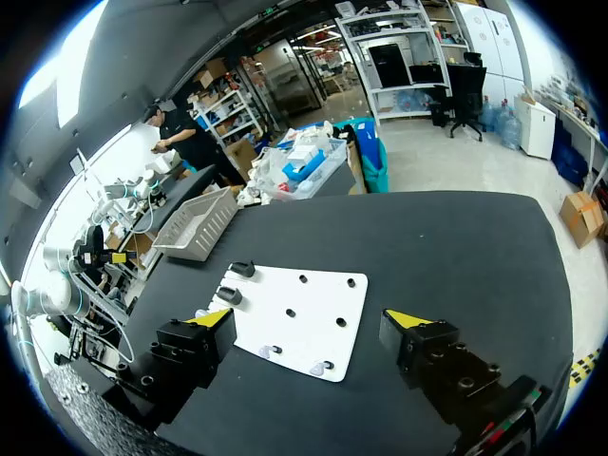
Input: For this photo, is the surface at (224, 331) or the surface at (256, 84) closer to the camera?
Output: the surface at (224, 331)
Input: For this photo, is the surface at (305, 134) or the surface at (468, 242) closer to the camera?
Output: the surface at (468, 242)
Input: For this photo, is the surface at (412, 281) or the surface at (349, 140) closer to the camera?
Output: the surface at (412, 281)
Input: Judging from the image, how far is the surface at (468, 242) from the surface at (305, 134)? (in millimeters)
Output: about 1044 mm
